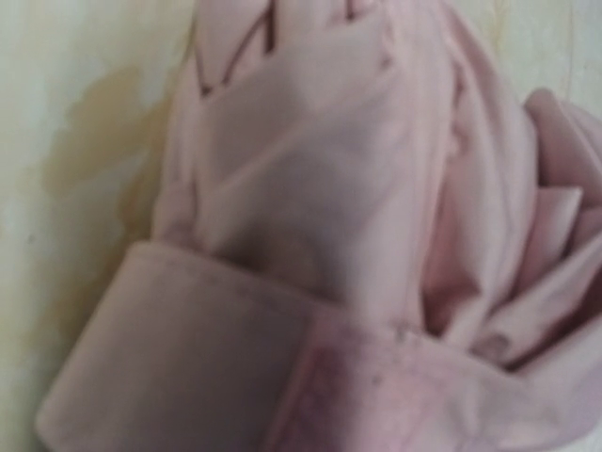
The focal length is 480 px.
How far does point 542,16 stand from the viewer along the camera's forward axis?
0.545 ft

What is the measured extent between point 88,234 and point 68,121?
21mm

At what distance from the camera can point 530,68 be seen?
0.164 m

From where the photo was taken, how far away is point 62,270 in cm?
8.4

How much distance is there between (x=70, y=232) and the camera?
84 millimetres

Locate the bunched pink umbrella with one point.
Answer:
(310, 217)

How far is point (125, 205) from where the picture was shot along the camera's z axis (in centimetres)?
8.9

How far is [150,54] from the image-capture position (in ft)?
0.287

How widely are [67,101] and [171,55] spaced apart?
22 mm

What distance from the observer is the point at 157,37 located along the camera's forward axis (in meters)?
0.088

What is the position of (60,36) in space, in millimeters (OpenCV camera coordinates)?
(-42, -34, 78)

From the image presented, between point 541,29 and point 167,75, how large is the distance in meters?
0.150

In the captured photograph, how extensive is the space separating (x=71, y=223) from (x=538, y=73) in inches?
6.63

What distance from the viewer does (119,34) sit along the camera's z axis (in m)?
0.084

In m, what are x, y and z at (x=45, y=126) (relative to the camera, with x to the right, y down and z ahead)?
(-0.045, -0.018, 0.079)
